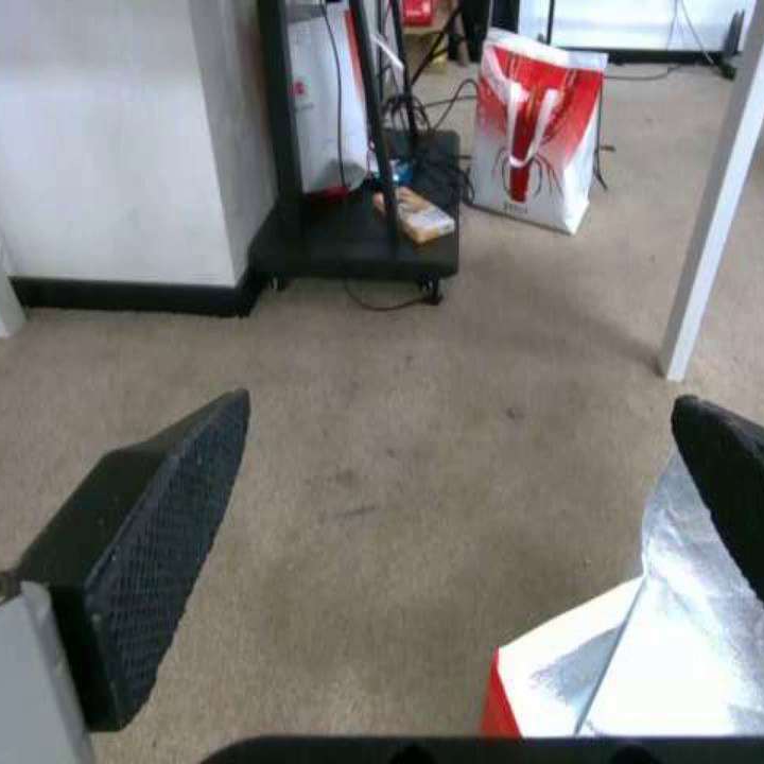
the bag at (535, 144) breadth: 0.28 metres.
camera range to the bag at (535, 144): 1.20 metres.
